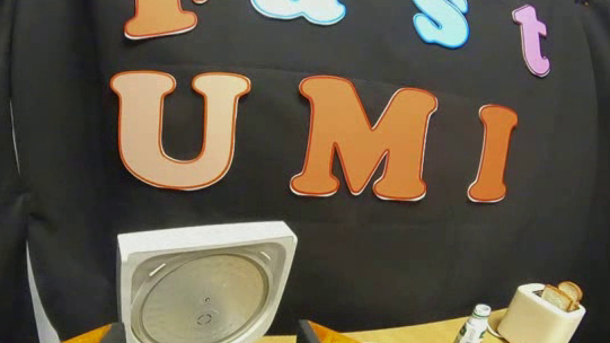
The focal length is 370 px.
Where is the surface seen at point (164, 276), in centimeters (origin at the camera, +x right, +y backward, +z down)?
(-15.9, -37.7, 14.0)

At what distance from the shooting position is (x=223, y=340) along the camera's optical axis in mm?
485

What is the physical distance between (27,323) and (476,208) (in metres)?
1.271

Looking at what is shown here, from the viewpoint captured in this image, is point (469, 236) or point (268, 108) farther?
point (469, 236)

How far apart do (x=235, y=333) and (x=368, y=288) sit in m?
0.477

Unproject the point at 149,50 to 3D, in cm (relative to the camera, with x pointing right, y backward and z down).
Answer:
(-33.9, -72.3, -32.1)

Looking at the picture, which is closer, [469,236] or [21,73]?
[21,73]

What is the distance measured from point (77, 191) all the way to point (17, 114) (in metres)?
0.281

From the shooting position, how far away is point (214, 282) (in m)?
0.427

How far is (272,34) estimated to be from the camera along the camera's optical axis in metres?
0.765

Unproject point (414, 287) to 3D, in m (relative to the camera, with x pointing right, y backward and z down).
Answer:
(0.315, -0.914, 0.347)

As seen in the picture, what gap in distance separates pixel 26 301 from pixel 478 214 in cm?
125.8

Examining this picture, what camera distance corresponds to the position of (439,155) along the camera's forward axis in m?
0.867

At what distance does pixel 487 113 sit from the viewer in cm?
87.5

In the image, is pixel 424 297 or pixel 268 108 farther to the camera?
pixel 424 297

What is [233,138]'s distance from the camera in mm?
779

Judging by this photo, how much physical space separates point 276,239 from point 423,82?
62.2 cm

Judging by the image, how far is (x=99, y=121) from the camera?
748 mm

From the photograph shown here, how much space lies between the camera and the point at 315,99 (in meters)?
0.790

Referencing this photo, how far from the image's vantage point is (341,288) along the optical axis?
86.4cm

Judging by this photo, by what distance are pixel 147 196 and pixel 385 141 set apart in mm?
579
